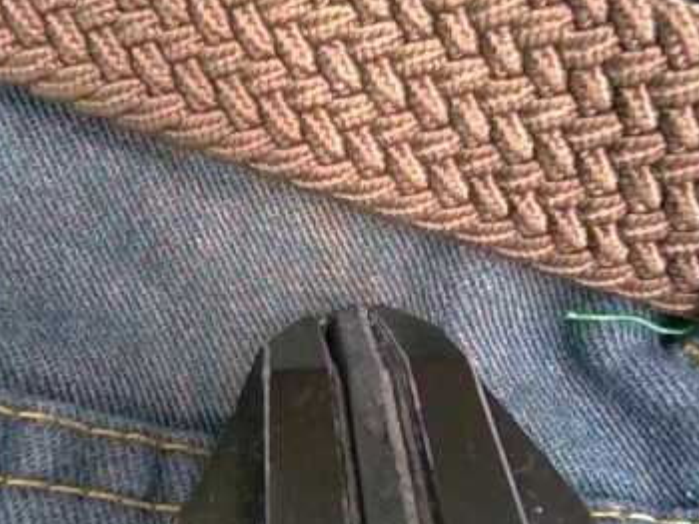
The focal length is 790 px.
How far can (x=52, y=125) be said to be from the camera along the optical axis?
0.296 feet

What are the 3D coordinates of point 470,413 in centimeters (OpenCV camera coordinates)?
(1.1, 1.4, 7.2)

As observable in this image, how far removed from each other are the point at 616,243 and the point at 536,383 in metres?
0.020

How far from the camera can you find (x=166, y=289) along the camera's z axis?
0.093 meters

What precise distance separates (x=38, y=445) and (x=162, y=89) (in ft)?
0.139

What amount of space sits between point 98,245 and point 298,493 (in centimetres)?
4.5

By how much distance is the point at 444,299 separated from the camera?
0.315ft

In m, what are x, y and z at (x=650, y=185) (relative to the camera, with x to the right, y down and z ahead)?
(0.033, -0.008, 0.087)

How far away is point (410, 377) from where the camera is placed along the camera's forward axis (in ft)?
0.247

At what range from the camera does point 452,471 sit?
6.6 cm

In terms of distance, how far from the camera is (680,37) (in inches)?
3.25

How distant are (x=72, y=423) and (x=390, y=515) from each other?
42 mm

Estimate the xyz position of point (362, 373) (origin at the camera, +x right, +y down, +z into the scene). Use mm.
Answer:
(1, 11, 76)

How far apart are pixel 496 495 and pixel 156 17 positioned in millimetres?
60

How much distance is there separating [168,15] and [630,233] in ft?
0.186

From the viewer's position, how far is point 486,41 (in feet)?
0.279

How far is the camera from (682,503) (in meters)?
0.098

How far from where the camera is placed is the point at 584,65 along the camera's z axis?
84 mm
